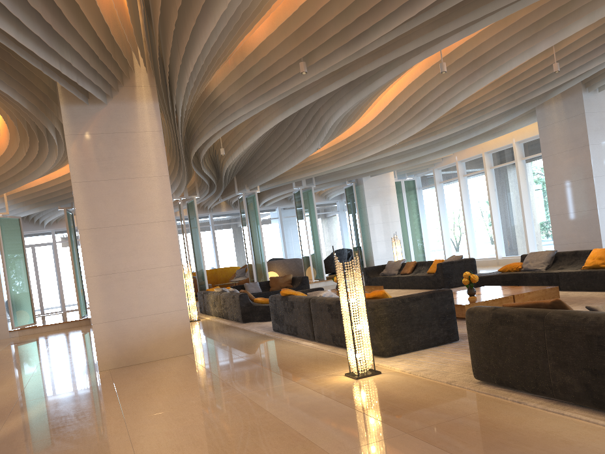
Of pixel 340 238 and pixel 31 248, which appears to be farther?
pixel 340 238

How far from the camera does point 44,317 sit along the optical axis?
841 inches

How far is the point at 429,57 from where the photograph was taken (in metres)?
9.53

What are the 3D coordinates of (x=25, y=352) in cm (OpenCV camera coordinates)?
(-543, 247, 1152)

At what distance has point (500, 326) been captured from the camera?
12.8ft

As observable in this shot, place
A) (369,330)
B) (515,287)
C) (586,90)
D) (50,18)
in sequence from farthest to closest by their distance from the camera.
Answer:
(586,90) → (515,287) → (50,18) → (369,330)

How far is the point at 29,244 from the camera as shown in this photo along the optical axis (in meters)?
23.2

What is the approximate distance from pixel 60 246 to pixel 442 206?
15083mm

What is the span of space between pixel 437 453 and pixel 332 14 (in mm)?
5149

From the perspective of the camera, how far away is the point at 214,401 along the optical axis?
4.97 meters

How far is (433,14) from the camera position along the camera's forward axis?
20.7 ft

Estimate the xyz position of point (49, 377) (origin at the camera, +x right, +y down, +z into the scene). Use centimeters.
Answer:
(-337, 201, 778)

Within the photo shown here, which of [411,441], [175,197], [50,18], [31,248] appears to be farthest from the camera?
[31,248]

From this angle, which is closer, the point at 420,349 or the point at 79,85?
the point at 420,349

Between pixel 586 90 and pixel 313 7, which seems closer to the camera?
pixel 313 7

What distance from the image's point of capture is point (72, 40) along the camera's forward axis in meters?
6.40

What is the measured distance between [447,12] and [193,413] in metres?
5.16

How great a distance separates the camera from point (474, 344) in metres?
4.19

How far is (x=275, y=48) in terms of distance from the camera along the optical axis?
7841 mm

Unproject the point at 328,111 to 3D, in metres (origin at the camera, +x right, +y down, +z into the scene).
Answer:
(0.49, -2.11, 10.72)

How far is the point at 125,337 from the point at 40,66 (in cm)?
349

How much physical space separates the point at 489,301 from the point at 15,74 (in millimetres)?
6481

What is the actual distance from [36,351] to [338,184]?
41.2 ft
